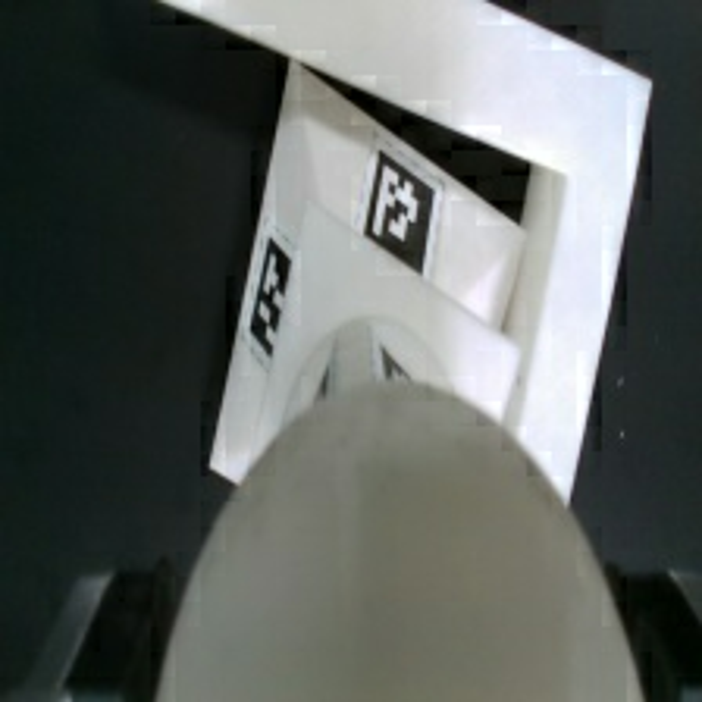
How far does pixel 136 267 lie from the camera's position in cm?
17.6

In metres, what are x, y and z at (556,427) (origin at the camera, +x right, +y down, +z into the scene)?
(0.063, 0.015, 0.155)

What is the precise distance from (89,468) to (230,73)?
98 mm

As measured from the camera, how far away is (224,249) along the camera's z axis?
0.575 ft

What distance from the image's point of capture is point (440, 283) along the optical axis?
159 mm

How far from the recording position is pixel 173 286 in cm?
17.7

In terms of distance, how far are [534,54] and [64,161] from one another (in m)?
0.153

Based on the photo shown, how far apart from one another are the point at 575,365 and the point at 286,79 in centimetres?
10.3

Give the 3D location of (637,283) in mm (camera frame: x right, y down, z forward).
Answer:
(102, -13, 179)

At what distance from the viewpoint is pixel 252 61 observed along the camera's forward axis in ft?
0.546

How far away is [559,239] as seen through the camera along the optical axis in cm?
14.6

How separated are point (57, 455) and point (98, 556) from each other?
26mm

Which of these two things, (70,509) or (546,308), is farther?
(70,509)

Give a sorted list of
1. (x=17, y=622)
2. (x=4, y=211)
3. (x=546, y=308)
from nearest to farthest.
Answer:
1. (x=546, y=308)
2. (x=4, y=211)
3. (x=17, y=622)

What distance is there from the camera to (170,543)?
191 millimetres

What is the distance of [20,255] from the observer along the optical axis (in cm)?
17.5
